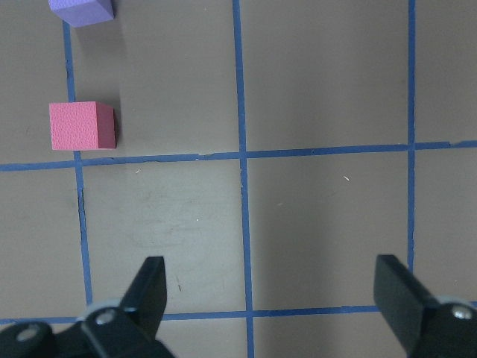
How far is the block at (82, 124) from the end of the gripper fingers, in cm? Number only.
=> 36.7
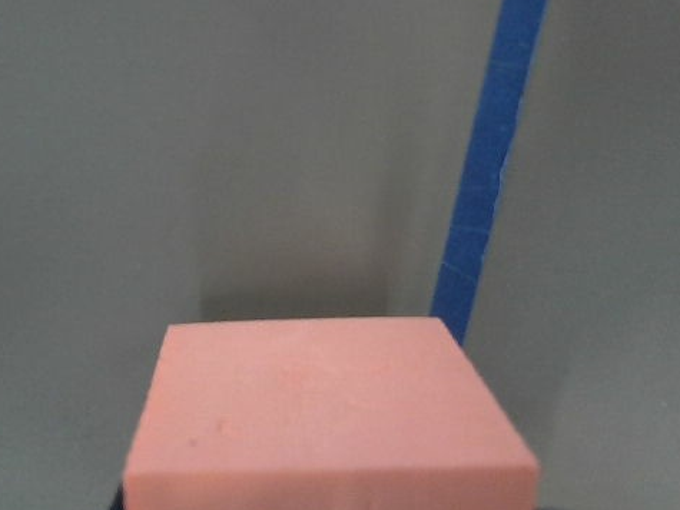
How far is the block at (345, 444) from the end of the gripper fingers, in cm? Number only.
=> 6.2
